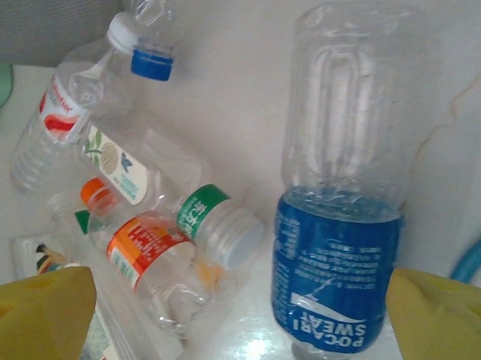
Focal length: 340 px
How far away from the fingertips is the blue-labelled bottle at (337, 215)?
7.3 centimetres
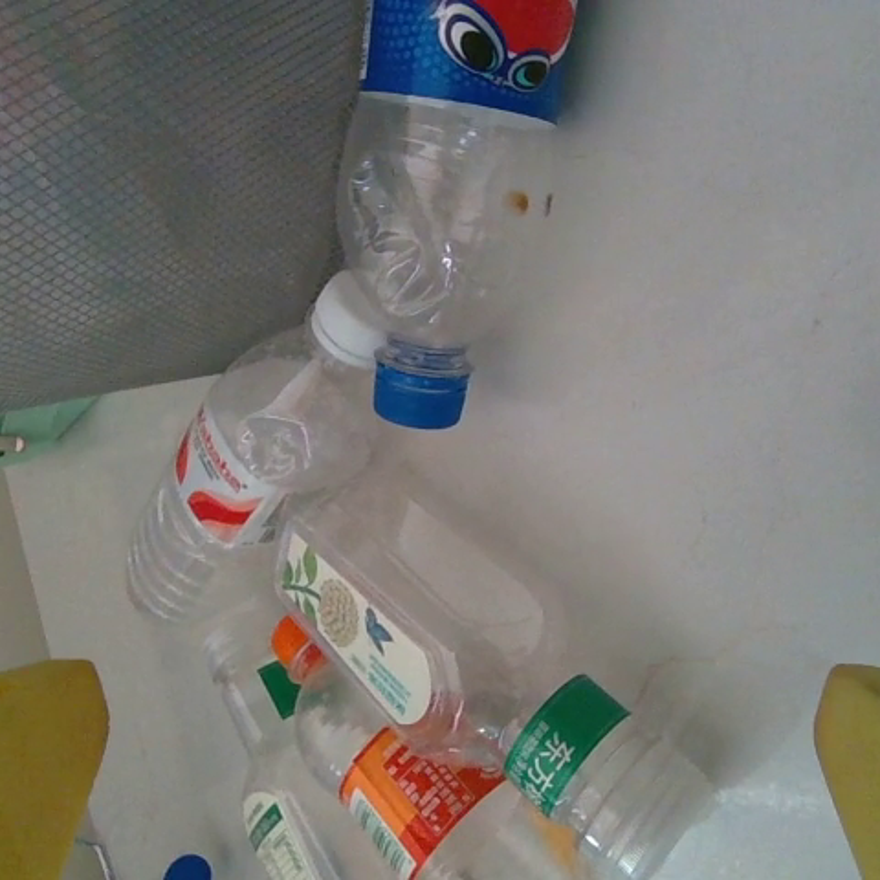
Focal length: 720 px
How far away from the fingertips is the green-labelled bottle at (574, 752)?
12.1 centimetres
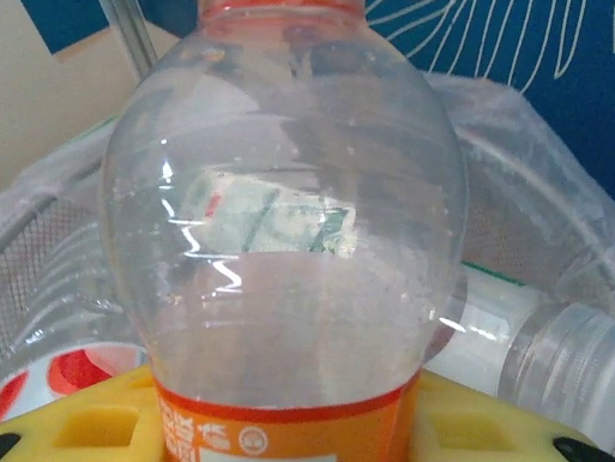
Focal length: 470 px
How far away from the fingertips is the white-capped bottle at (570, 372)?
8.4 centimetres
